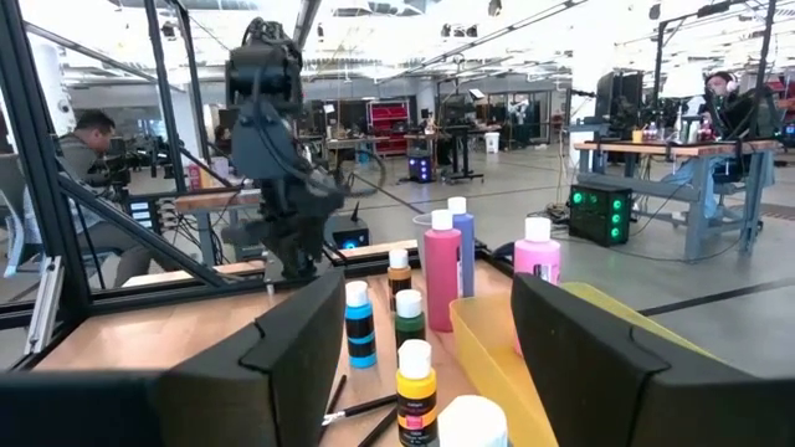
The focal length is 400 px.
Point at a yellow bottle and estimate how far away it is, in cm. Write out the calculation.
Pixel: (417, 427)
Opposite edges: (398, 393), (435, 392)
Span in the image = sqrt((435 - 398)**2 + (393 - 392)**2) = 37 px
True span ~ 3.1 cm
Distance = focal length * true span / span in the image = 400 * 3.1 / 37 = 33.5 cm
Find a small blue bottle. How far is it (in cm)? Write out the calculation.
Pixel: (360, 328)
Opposite edges: (355, 281), (363, 367)
Span in the image = sqrt((363 - 355)**2 + (367 - 281)**2) = 86 px
True span ~ 10.4 cm
Distance = focal length * true span / span in the image = 400 * 10.4 / 86 = 48.4 cm
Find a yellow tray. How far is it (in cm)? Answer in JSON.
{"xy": [495, 368], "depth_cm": 35.7}
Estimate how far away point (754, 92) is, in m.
2.965
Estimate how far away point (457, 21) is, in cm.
511.2
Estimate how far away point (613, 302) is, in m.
0.465
